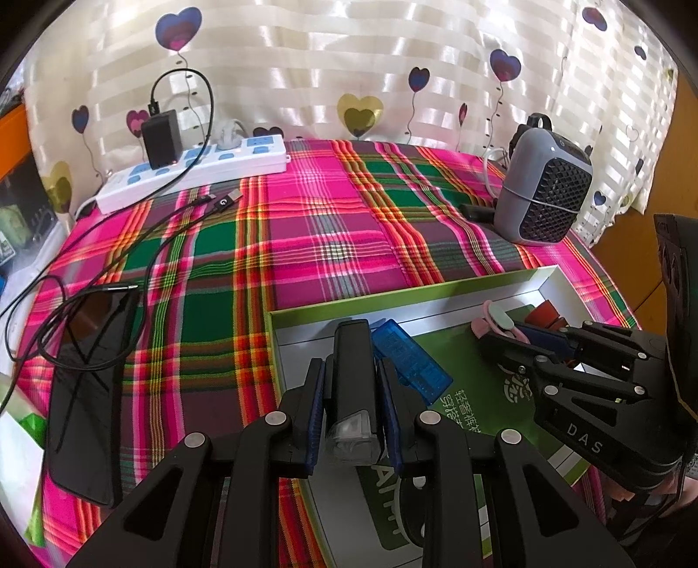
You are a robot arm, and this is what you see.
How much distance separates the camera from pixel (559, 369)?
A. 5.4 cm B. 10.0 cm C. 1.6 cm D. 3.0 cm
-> B. 10.0 cm
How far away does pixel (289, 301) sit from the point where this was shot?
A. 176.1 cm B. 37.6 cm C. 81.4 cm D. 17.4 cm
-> D. 17.4 cm
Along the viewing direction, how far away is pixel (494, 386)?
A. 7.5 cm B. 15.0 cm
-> B. 15.0 cm
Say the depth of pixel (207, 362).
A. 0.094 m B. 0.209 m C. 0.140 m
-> C. 0.140 m
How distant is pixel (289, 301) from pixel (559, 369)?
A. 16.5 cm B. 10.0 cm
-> A. 16.5 cm
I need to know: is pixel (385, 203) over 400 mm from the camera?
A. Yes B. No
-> B. No
